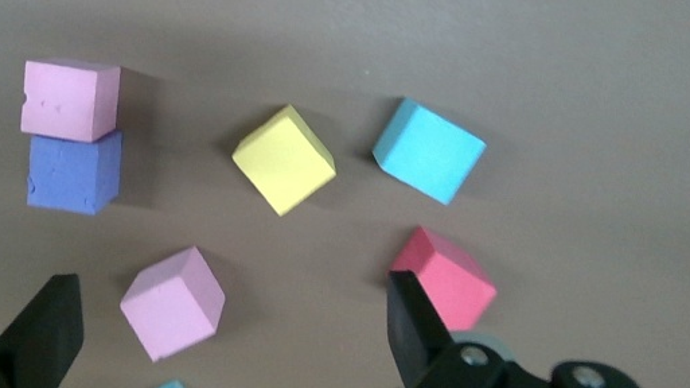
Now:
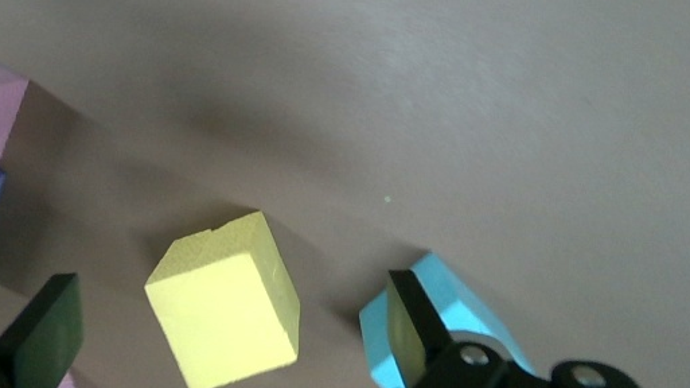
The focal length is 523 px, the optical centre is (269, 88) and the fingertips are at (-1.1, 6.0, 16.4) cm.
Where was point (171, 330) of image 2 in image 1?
[255, 179]
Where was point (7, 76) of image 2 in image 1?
[108, 66]
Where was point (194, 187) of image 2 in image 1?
[243, 103]
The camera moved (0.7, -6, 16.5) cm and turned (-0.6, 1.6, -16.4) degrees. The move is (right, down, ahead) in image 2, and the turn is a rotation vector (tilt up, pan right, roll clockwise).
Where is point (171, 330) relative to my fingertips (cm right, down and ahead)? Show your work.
Same point in image 1: (255, 179)
Lens distortion: small
Corrected for the turn = (255, 179) rotated by (0.6, -1.6, 16.4) degrees = (216, 164)
Disparity in y = 164 − 330 = -166 px
Pixels from centre = 164 − 88 = 76 px
Depth = (focal length × move down − pixels from centre × move ahead) ÷ disparity = (523 × (-6) − 76 × 16.5) ÷ (-166) = (-3138 − 1254) ÷ (-166) = -4392 ÷ (-166) = 26.5 cm
Right of the camera = (x − centre x) × depth ÷ focal length = (171 − 269) × 26.5 ÷ 523 = -5.0 cm
Down from the camera = (y − centre y) × depth ÷ focal length = (330 − 88) × 26.5 ÷ 523 = 12.3 cm
From the fingertips = (right, down, depth) − fingertips = (-5.0, 12.3, 26.5) − (-1.1, 6.0, 16.4) = (-3.9, 6.3, 10.1) cm
Between the fingers? no
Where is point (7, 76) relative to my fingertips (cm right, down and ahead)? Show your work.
Same point in image 1: (108, 66)
Lens distortion: small
Corrected for the turn = (108, 66) rotated by (0.6, -1.6, 16.4) degrees = (106, 13)
Disparity in x = 106 − 7 = 99 px
Pixels from centre = 106 − 269 = -163 px
Depth = (focal length × move right − pixels from centre × move ahead) ÷ disparity = (523 × 0.7 − (-163) × 16.5) ÷ 99 = (366.1 − (-2689.5)) ÷ 99 = 3055.6 ÷ 99 = 30.9 cm
Right of the camera = (x − centre x) × depth ÷ focal length = (7 − 269) × 30.9 ÷ 523 = -15.5 cm
Down from the camera = (y − centre y) × depth ÷ focal length = (76 − 88) × 30.9 ÷ 523 = -0.7 cm
From the fingertips = (right, down, depth) − fingertips = (-15.5, -0.7, 30.9) − (-1.1, 6.0, 16.4) = (-14.4, -6.7, 14.5) cm
Between the fingers? no
